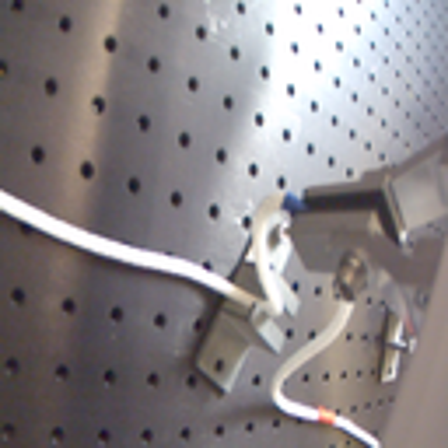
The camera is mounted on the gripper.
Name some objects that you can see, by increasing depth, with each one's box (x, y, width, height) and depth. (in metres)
1. white cable: [0, 189, 259, 119]; 0.141 m
2. metal bracket: [196, 301, 88, 91]; 0.216 m
3. metal bracket: [382, 312, 28, 70]; 0.320 m

